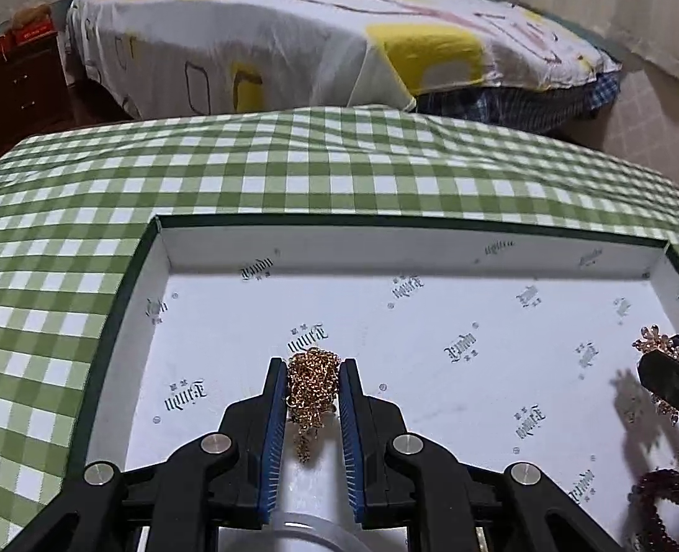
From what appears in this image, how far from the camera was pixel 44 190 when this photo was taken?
0.756 feet

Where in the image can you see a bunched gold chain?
[311,398]

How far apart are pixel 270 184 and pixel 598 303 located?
0.738 feet

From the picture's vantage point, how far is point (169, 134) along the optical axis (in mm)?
302

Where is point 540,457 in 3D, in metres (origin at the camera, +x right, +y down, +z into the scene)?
(0.088, 0.078, 0.136)

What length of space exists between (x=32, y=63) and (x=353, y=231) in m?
1.950

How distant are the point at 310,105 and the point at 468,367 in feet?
1.266

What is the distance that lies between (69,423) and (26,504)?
0.149 feet

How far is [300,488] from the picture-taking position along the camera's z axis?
12.4 cm

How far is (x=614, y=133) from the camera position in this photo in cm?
124.1

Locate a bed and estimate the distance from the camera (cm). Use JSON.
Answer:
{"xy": [314, 32], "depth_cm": 38.5}

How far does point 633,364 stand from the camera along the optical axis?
6.66 inches

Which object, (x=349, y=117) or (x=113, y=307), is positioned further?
(x=349, y=117)

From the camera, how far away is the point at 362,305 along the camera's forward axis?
0.184 meters

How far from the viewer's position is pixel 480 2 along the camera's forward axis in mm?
1053

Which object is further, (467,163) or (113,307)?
(467,163)

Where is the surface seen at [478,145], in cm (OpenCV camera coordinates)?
(14.4, -13.3, 35.9)

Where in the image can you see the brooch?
[668, 343]

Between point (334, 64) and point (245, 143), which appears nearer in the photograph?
point (245, 143)

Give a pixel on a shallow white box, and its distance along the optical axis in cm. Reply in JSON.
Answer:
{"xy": [438, 243], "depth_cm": 18.9}

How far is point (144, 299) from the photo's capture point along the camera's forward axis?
15.5 centimetres
